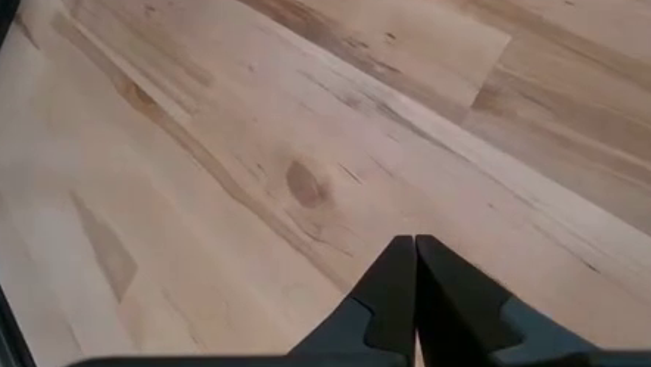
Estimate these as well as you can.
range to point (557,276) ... 169mm
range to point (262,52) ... 282mm
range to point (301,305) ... 240mm
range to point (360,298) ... 73mm
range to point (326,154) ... 243mm
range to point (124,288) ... 332mm
